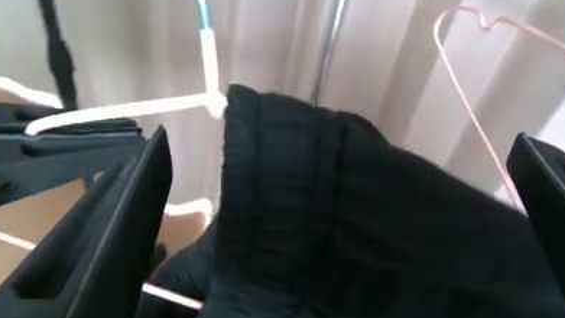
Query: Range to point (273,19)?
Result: roughly 893 mm
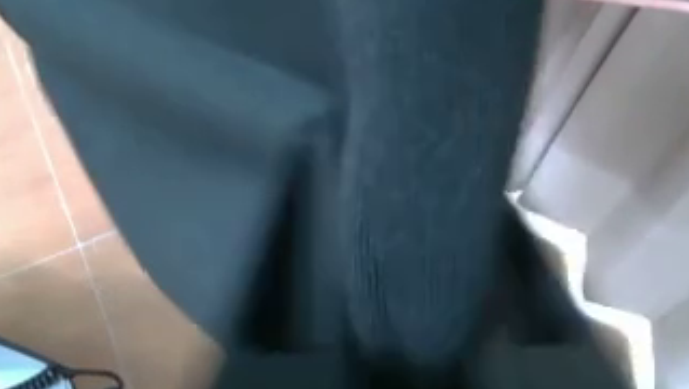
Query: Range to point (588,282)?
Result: roughly 1273 mm
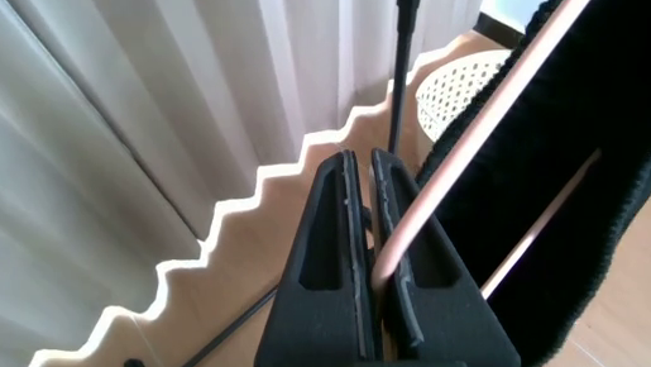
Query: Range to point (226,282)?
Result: roughly 1246 mm
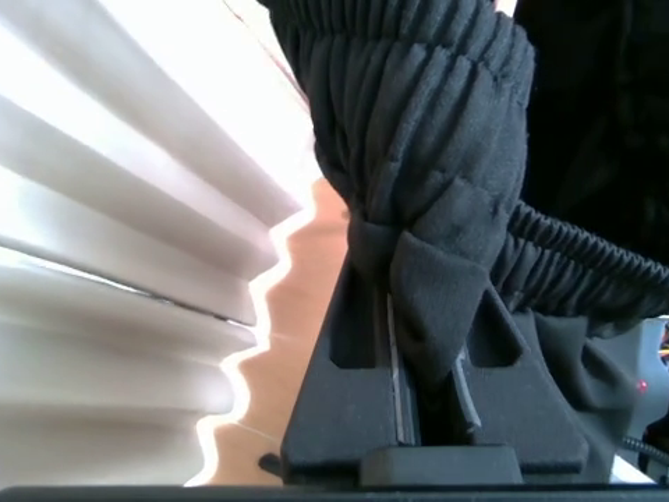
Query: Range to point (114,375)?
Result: roughly 943 mm
